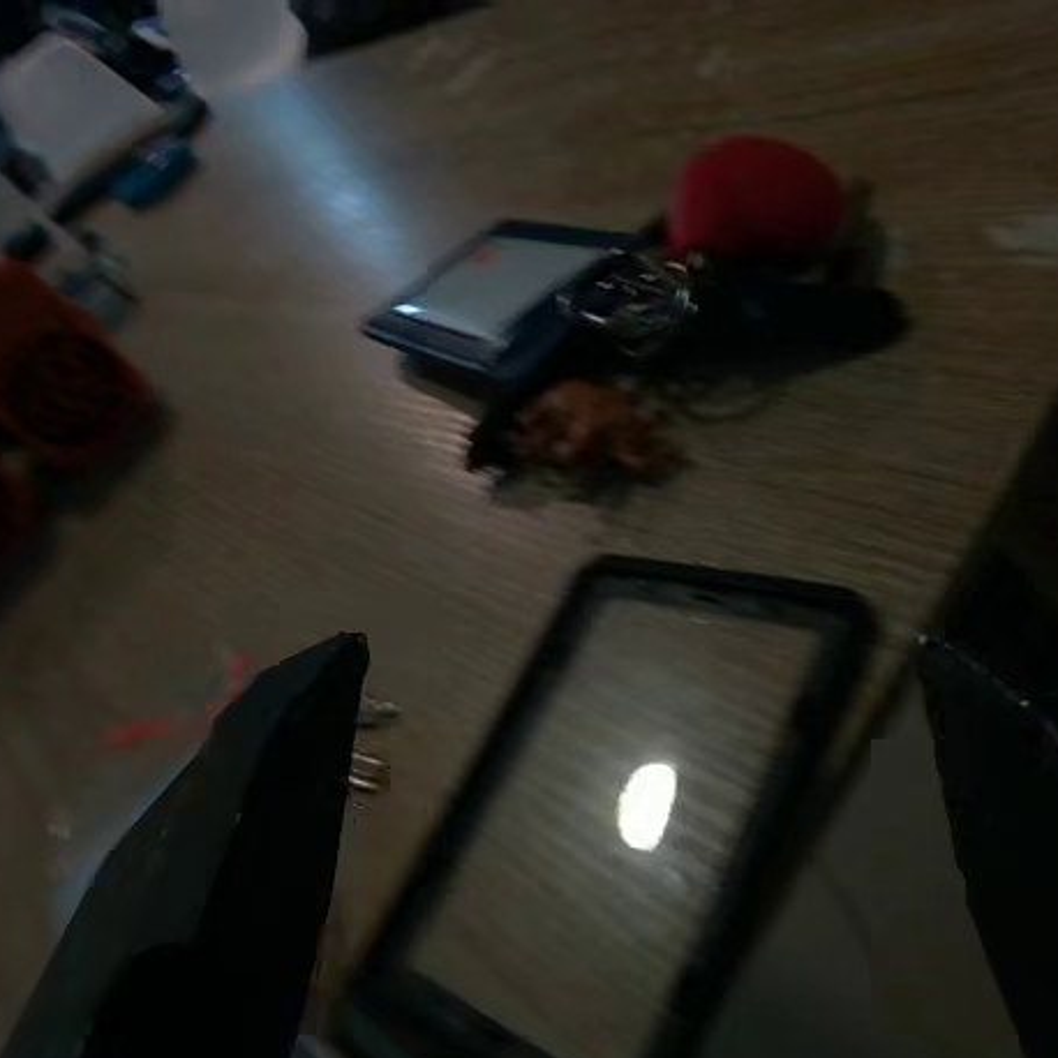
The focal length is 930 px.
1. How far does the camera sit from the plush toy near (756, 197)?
Around 22.0 centimeters
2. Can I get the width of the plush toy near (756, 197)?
Around 4.2 centimeters
